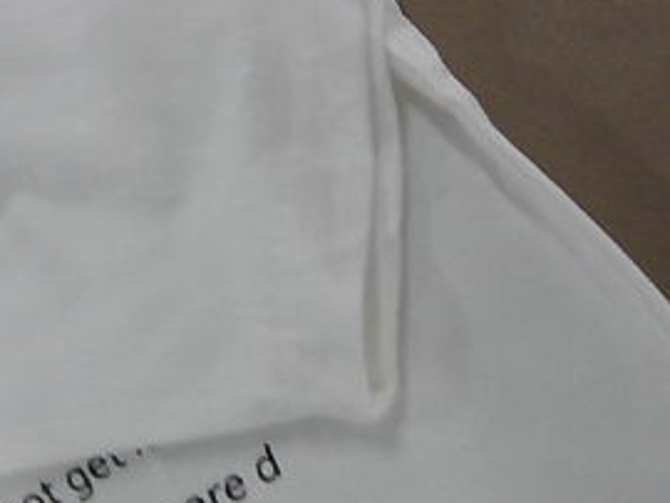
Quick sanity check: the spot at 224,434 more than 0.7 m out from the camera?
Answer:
No.
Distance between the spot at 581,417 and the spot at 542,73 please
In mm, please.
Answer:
About 81 mm.
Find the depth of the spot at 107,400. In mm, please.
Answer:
Its depth is about 307 mm.
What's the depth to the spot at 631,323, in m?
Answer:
Estimated at 0.258 m.
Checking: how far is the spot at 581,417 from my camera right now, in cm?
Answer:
26.2 cm from the camera.
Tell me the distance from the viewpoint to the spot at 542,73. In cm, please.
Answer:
It's about 27.3 cm away.
